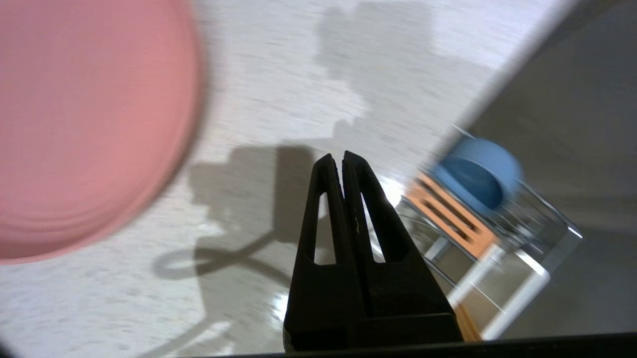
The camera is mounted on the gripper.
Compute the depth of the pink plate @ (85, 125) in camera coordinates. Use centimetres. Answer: About 20.6 cm.
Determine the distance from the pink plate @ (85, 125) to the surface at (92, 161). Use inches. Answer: Roughly 0.9 in in a straight line.
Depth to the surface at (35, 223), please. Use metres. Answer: 0.201 m or so.
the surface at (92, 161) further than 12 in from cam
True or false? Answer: False.
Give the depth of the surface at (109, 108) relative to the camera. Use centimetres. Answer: The camera is 20.6 cm from the surface at (109, 108).
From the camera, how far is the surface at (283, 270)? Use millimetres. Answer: It's 197 mm away.
